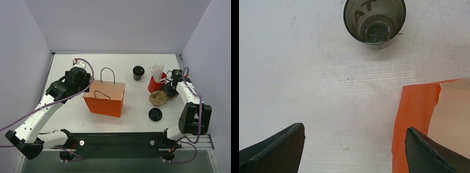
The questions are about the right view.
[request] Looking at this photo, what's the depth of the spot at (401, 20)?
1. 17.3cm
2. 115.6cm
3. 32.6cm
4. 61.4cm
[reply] 3.
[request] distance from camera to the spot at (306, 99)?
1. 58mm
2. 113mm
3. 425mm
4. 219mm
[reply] 3.
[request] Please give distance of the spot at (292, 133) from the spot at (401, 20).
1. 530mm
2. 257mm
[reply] 2.
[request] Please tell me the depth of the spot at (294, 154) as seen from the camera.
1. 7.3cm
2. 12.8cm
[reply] 2.
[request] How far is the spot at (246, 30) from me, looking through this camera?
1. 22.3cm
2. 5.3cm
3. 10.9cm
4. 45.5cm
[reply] 4.
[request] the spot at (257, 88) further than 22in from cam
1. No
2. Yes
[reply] 1.
